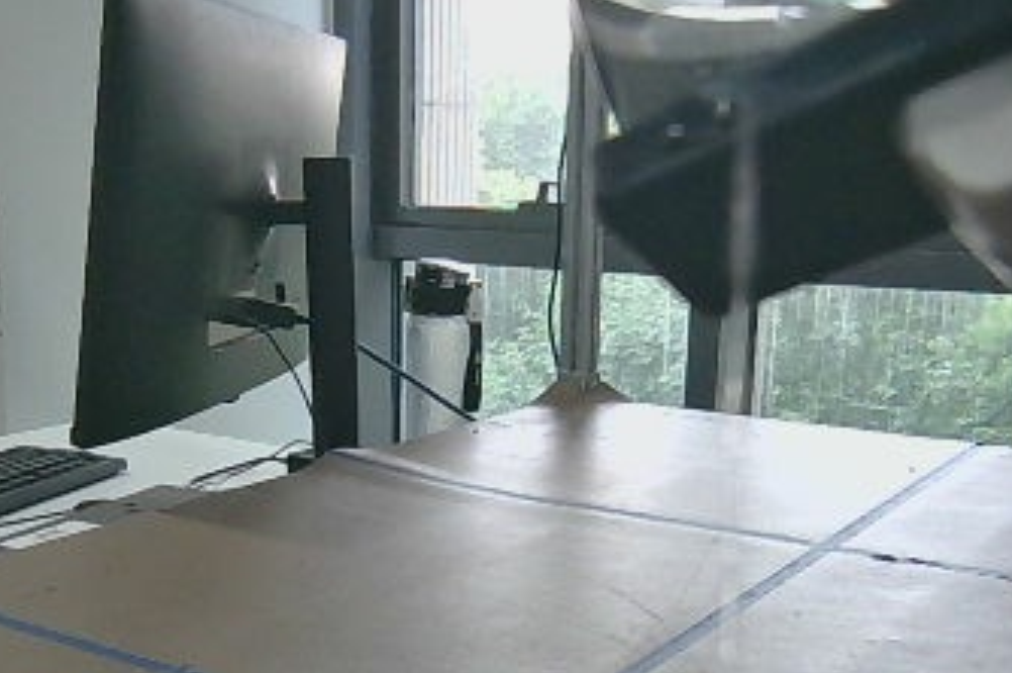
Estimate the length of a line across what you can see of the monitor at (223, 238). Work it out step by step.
Physical size: about 30.7 cm
Edge pixels: (213, 404), (239, 11)
Apparent size = sqrt((239 - 213)^2 + (404 - 11)^2) = 394 px
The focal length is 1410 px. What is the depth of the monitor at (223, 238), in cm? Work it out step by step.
Depth = focal length * physical size / apparent size = 1410 * 30.7 / 394 = 109.9 cm
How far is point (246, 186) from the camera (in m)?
1.152
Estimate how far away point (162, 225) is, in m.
1.016
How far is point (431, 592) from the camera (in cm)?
79.2
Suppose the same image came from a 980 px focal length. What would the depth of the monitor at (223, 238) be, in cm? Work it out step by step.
Depth = focal length * physical size / apparent size = 980 * 30.7 / 394 = 76.4 cm
